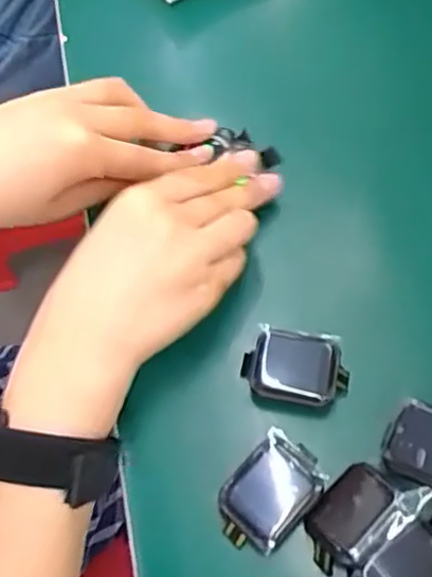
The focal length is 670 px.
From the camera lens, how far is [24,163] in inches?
13.50

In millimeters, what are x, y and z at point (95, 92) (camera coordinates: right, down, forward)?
(-67, -109, 367)

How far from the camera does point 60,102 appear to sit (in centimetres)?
35.5

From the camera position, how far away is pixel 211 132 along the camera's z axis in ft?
1.316

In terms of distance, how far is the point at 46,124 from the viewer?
34.3 cm

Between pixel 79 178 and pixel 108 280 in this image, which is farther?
pixel 79 178

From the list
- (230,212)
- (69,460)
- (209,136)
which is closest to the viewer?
(69,460)

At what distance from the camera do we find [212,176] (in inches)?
14.07

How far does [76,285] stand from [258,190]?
0.399 feet

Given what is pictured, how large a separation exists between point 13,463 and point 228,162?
188 mm

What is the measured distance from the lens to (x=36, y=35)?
2.340ft

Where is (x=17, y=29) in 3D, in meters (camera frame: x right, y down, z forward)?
(-0.215, -0.280, 0.709)

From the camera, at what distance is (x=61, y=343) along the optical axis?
315 mm

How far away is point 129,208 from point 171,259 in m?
0.034

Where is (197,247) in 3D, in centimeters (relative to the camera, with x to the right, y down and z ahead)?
(-0.9, -2.0, 32.1)

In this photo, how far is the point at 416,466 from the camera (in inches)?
12.30

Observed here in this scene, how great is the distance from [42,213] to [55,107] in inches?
2.23

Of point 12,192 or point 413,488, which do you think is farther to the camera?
point 12,192

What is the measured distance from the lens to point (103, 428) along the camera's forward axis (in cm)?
31.1

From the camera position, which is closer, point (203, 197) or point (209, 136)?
point (203, 197)

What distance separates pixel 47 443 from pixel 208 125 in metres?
0.206

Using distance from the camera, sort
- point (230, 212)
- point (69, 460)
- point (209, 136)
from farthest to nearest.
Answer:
point (209, 136) > point (230, 212) > point (69, 460)

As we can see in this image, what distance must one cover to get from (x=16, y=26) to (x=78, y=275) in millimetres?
500
